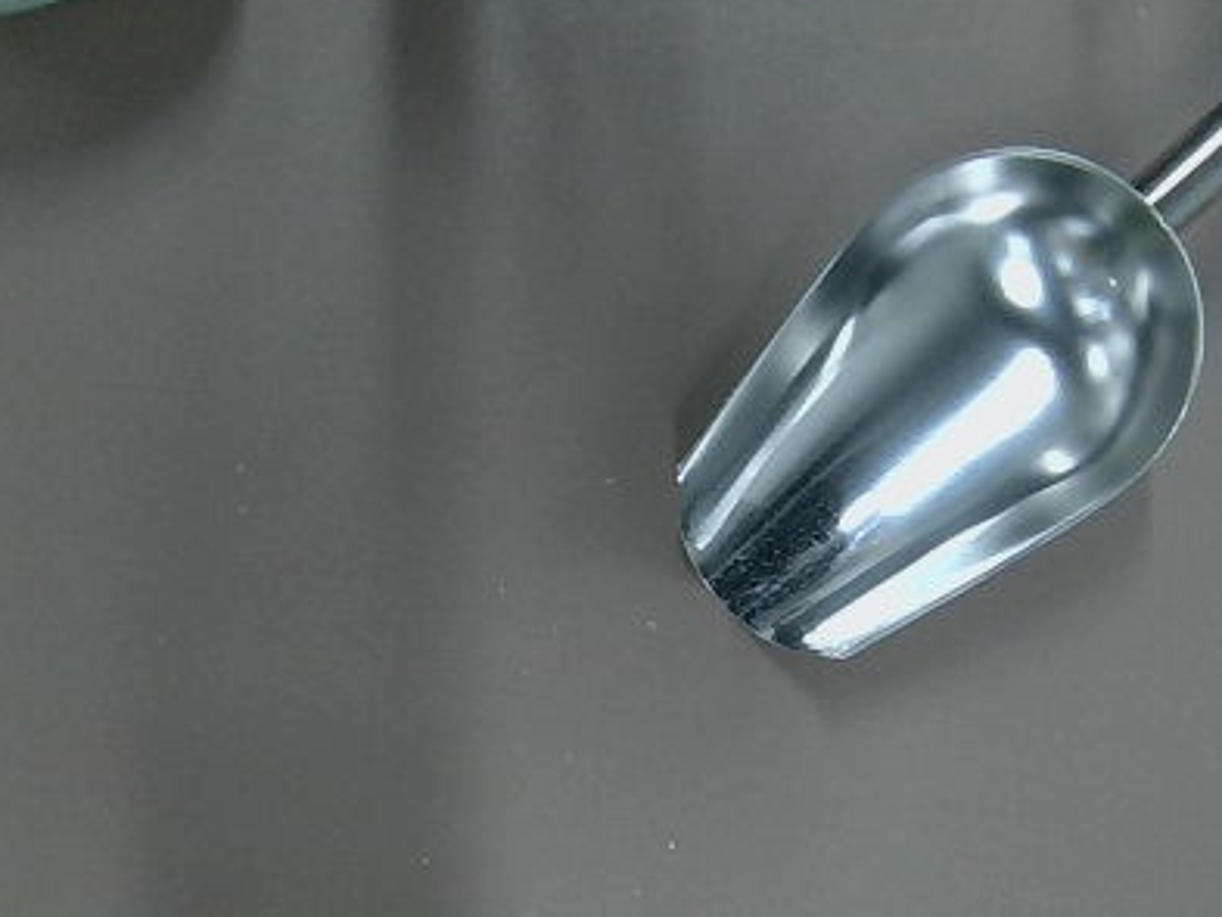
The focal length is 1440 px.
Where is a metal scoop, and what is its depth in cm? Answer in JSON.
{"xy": [981, 371], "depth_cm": 38.3}
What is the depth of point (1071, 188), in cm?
37.2
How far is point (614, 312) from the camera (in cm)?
40.9
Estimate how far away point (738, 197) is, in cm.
40.9
